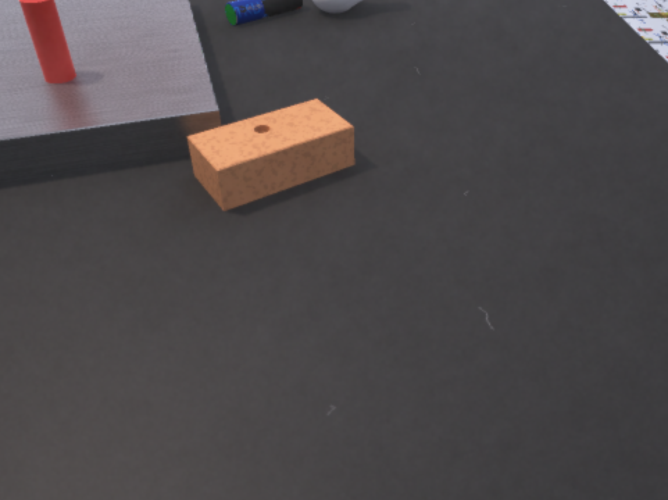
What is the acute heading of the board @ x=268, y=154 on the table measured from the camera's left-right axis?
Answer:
31°
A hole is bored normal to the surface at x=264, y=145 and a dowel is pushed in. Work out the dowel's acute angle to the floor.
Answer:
89°
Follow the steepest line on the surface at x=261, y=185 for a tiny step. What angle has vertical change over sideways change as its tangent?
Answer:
90°
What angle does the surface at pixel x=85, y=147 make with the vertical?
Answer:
0°
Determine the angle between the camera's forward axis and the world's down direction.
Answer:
50°
